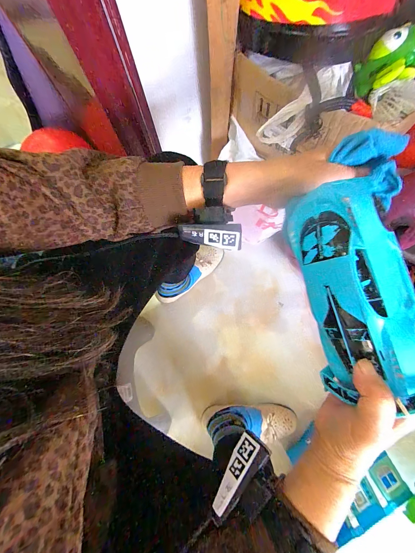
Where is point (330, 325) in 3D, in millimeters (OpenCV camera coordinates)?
(108, 42, 210)

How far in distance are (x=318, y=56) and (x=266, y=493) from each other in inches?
19.47

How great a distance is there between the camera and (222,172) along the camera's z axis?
25.6 centimetres

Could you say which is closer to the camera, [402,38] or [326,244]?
[326,244]

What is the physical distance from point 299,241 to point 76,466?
0.756ft

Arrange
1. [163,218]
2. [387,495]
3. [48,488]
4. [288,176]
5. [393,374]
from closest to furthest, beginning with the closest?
1. [48,488]
2. [393,374]
3. [288,176]
4. [163,218]
5. [387,495]

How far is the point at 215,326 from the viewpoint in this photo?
2.461ft

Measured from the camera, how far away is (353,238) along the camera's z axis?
0.18m

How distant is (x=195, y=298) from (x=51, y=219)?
556mm

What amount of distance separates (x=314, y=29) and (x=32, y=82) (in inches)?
26.77

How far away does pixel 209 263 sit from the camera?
2.321 feet

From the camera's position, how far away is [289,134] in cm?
34.9

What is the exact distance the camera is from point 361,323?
18.6 cm

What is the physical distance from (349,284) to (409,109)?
1.052 feet

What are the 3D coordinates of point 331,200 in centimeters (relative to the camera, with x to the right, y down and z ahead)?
(10.4, -6.4, 19.2)

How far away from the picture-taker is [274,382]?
2.200 ft

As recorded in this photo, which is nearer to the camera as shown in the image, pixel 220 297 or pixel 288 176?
pixel 288 176

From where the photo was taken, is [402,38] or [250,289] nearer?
[402,38]

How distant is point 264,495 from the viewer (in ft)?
0.73

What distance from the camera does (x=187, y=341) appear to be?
74.7cm

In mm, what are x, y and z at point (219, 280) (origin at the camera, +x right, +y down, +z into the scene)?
(41, 9, 759)

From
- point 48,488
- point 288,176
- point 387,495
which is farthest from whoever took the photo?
point 387,495

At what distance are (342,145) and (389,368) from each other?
8.28 inches
